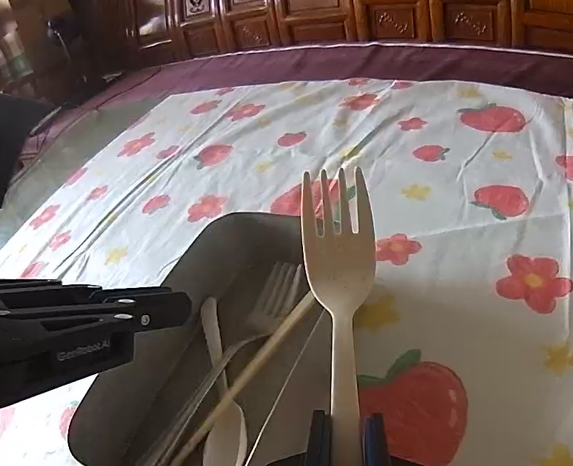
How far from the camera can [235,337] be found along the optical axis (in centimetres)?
30.8

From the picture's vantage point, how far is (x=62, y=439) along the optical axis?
279mm

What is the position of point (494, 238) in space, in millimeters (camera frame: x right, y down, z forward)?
(161, 0, 321)

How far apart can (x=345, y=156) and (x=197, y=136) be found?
0.247 metres

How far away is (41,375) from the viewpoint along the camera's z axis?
0.127m

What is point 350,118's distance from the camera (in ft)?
1.765

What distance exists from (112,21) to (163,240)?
5.570 ft

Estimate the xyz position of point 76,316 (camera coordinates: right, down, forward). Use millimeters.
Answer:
(-84, 29, 159)

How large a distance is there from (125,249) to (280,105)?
30.9cm

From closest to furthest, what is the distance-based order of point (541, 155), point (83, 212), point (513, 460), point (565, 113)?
point (513, 460), point (541, 155), point (565, 113), point (83, 212)

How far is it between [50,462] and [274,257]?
23.8cm

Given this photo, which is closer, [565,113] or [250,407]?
[250,407]

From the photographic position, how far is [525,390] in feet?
0.719

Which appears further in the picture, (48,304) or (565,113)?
(565,113)

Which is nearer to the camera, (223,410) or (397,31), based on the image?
(223,410)

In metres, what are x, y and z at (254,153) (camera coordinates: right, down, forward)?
(-0.039, -0.096, 0.524)

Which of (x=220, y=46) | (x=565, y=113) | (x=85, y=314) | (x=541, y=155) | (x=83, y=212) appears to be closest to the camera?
(x=85, y=314)

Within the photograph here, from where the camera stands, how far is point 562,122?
1.435 feet

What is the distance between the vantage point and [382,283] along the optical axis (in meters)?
0.313

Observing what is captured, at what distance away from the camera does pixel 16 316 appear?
13.8 centimetres

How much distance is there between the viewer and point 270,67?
45.59 inches

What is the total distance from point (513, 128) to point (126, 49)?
1716mm

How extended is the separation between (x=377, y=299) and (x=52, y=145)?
33.11 inches
